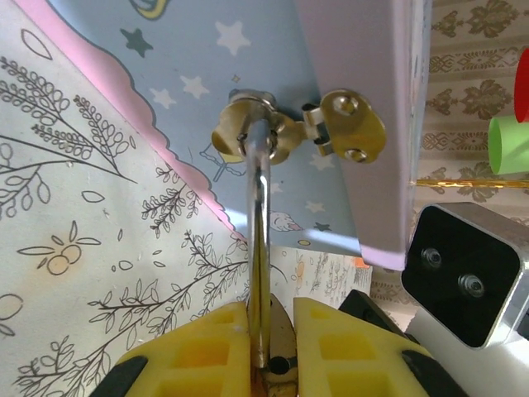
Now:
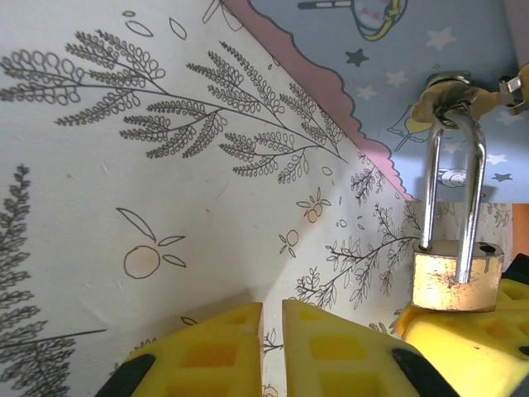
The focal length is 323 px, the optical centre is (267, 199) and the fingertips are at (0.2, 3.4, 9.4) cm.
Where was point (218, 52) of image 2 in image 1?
out of view
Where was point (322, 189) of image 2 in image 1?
[82, 224]
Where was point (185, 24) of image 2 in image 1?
out of view
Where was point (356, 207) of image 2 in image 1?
[152, 239]
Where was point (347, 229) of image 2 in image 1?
[133, 271]
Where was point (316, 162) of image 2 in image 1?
[68, 185]
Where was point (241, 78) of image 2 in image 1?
out of view
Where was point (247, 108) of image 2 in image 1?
out of view
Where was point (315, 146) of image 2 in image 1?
[66, 162]
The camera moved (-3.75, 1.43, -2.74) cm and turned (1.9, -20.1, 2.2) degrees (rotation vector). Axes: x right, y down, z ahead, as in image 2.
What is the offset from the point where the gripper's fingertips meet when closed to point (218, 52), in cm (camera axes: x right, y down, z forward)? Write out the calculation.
In image 1: out of view, so can't triangulate
Depth: about 8.9 cm
Right of the camera = (x - centre x) * depth / focal length = (218 - 267) * 8.9 / 323 = -1.4 cm
Down from the camera = (y - centre y) * depth / focal length = (52 - 199) * 8.9 / 323 = -4.1 cm
Offset = (right, down, depth) - fingertips = (-1.4, -4.1, 8.9) - (0.2, 3.4, 9.4) = (-1.6, -7.5, -0.5) cm
Between the fingers? no
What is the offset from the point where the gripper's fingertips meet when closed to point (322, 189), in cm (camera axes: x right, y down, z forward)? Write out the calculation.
In image 1: (82, 224)
Lens distortion: small
Without the rotation = (82, 224) rotated by (-1.9, 20.1, -2.2) degrees = (213, 236)
Parallax in x = 213 - 322 = -109 px
Pixels from centre = 213 - 267 = -54 px
Depth = (focal length * move right - pixels from centre * move ahead) / parallax = (323 * (-3.75) - (-54) * (-2.74)) / (-109) = (-1211.25 - 147.96) / (-109) = -1359.21 / (-109) = 12.5 cm
Right of the camera = (x - centre x) * depth / focal length = (322 - 267) * 12.5 / 323 = 2.1 cm
Down from the camera = (y - centre y) * depth / focal length = (189 - 199) * 12.5 / 323 = -0.4 cm
Offset = (right, down, depth) - fingertips = (2.1, -0.4, 12.5) - (0.2, 3.4, 9.4) = (1.9, -3.8, 3.1) cm
Between the fingers? no
